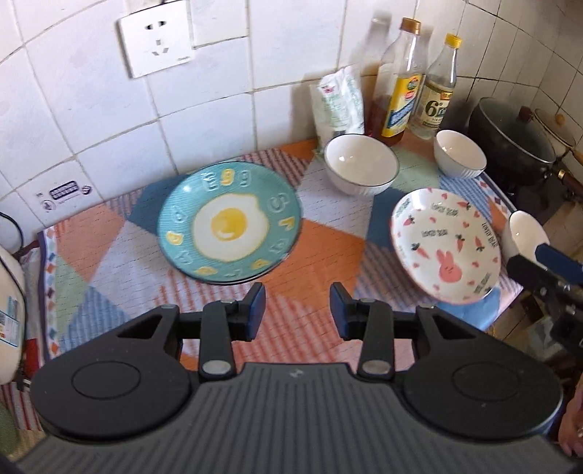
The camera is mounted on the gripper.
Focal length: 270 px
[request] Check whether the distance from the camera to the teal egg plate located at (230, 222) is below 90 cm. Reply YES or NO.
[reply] YES
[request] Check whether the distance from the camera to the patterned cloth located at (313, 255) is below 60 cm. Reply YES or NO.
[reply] YES
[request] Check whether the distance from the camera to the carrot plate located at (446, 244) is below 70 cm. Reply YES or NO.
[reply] YES
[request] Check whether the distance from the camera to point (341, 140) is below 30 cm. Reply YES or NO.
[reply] NO
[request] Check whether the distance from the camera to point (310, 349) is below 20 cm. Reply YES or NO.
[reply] NO
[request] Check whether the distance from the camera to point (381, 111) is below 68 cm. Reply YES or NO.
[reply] YES
